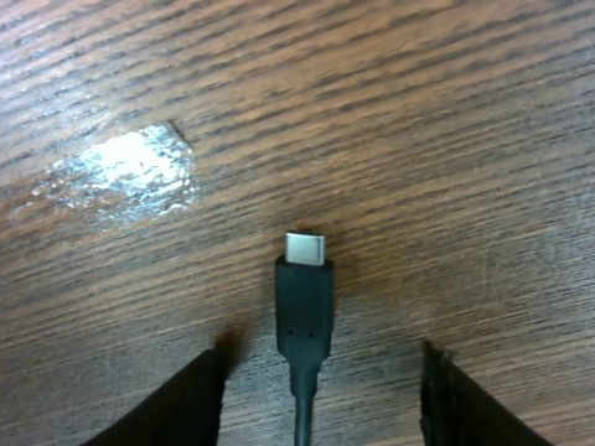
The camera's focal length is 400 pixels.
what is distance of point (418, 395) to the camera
0.098 m
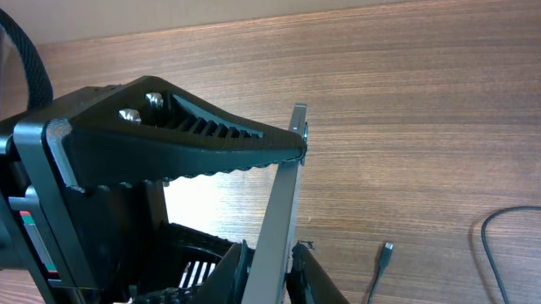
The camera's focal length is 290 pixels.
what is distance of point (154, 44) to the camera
0.591 m
